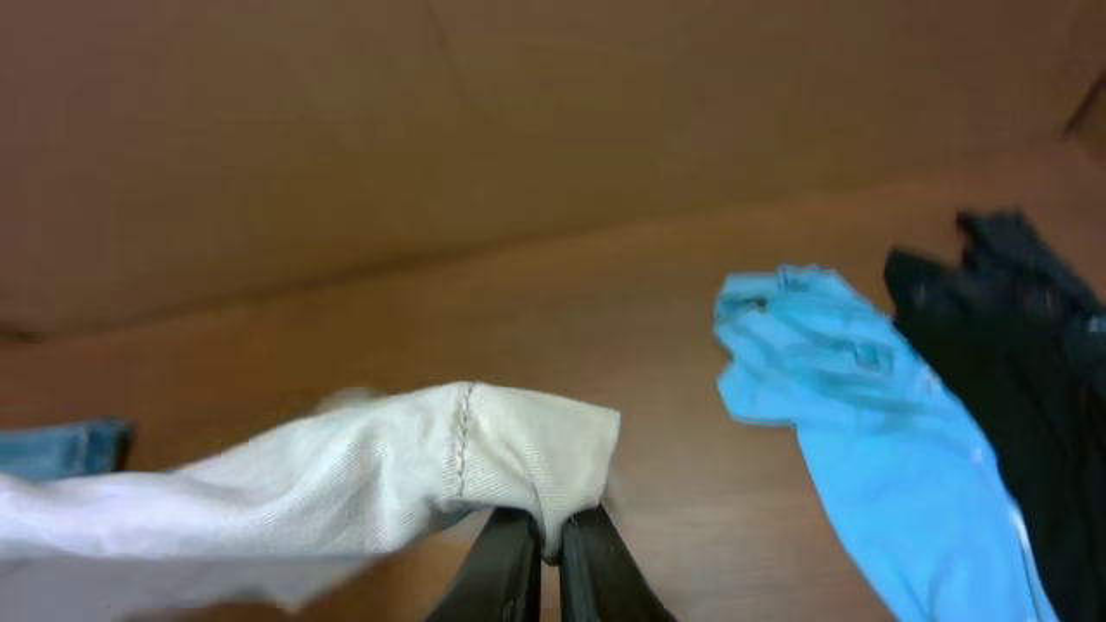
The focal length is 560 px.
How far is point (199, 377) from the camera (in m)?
0.779
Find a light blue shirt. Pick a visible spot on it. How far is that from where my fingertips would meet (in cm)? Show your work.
Where the fingertips would meet: pixel (546, 514), depth ≈ 9.5 cm
Light blue shirt: pixel (826, 374), depth ≈ 54.5 cm
Forward = object depth - fingertip depth = 54.5 - 9.5 = 45.0 cm
Right of the fingertips ≈ 27.2 cm
Down from the fingertips ≈ 2.9 cm
Total distance = √(forward² + right² + down²) = √(45.0² + 27.2² + 2.9²) = 52.7 cm
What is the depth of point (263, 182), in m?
0.660
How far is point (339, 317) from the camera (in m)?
0.777
